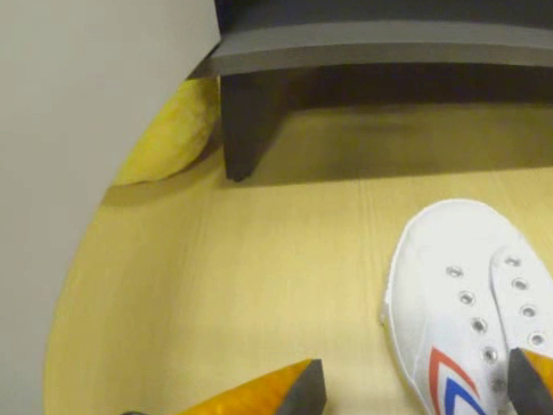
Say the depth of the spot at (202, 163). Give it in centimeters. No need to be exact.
30
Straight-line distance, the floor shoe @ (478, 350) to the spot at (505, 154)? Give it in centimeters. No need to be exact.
19
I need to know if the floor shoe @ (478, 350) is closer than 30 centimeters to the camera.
Yes.
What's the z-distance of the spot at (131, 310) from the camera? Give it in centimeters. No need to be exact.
22
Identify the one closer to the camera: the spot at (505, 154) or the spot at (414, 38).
spot at (414, 38)
